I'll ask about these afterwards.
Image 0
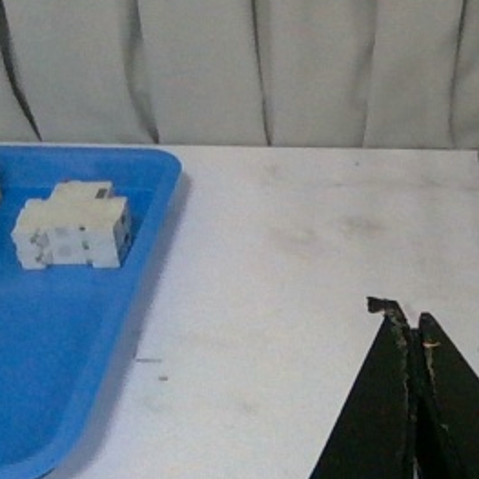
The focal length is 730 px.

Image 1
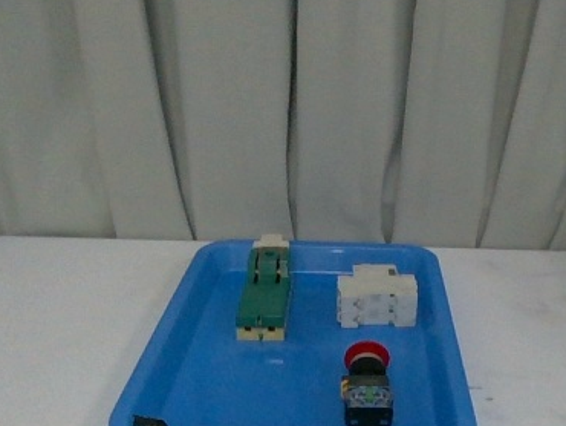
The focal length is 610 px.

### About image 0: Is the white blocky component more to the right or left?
left

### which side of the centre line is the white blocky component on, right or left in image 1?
right

